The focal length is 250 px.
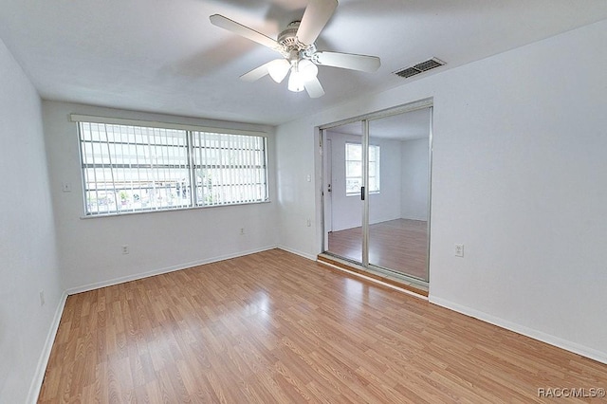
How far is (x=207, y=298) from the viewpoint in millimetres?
2883

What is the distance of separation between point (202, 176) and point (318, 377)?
10.9 feet

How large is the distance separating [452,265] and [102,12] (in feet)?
10.8

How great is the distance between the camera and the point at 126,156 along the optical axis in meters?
3.41

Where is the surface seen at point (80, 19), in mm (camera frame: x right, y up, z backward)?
(-1320, 1079, -1504)

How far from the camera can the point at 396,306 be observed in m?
2.60

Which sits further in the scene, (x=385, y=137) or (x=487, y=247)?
(x=385, y=137)

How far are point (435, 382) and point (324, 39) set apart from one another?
2415mm

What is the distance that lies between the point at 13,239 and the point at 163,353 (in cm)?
124

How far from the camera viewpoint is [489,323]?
2.24 metres

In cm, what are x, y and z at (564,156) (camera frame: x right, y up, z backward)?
(191, 34, -186)

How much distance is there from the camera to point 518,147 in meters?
2.06

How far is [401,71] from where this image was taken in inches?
94.5

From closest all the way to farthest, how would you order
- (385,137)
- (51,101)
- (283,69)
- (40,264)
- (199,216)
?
1. (283,69)
2. (40,264)
3. (51,101)
4. (199,216)
5. (385,137)

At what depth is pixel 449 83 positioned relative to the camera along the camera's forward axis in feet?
7.95

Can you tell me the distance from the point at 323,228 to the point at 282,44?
3.00m

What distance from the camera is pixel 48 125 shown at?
2.96 metres

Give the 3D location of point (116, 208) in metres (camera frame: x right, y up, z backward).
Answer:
(-2.50, -0.08, -3.40)

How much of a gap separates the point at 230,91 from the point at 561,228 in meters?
3.19

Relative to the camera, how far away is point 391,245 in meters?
4.42

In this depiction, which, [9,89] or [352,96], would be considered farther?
[352,96]

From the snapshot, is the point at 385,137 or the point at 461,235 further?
the point at 385,137

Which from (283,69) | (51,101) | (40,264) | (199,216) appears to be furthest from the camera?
(199,216)
